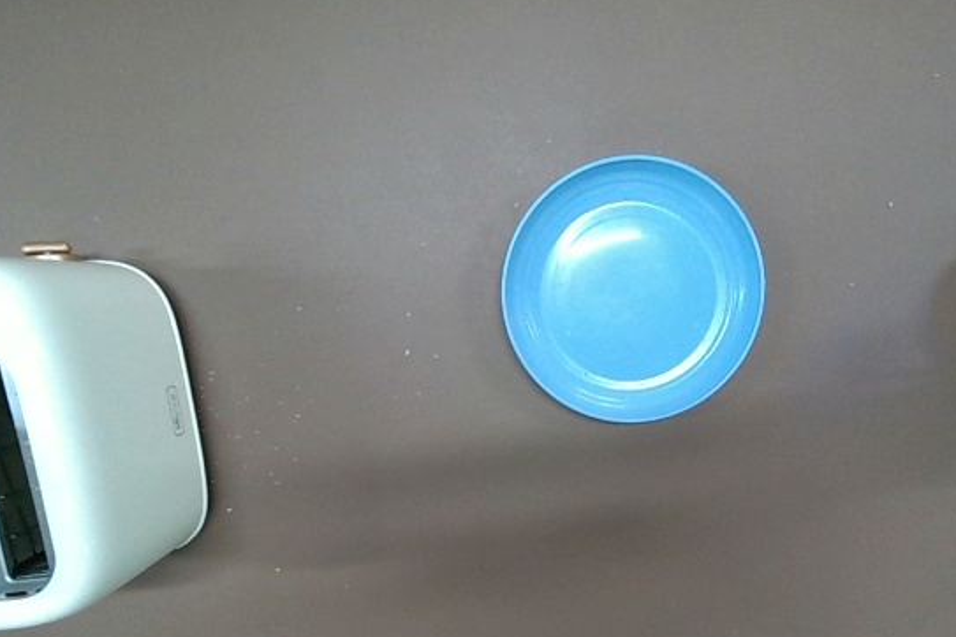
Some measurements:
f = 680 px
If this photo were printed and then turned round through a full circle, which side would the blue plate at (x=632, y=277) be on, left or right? Right
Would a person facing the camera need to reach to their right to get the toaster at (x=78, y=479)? Yes
